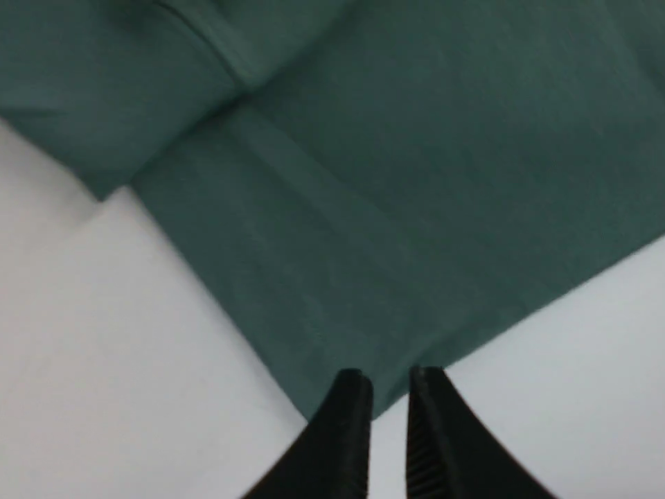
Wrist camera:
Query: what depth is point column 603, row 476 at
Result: Measured from the camera, point column 603, row 476 is 22.9 cm away.
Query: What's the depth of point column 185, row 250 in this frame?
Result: In camera coordinates, point column 185, row 250 has a depth of 21.5 cm.
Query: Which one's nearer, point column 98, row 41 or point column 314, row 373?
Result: In the depth comparison of point column 98, row 41 and point column 314, row 373, the closer one is point column 98, row 41.
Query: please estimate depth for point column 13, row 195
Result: The scene depth at point column 13, row 195 is 21.5 cm.
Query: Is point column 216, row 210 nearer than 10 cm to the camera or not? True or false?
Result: False.
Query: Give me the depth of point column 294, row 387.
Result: Looking through the camera, point column 294, row 387 is about 22.6 cm away.
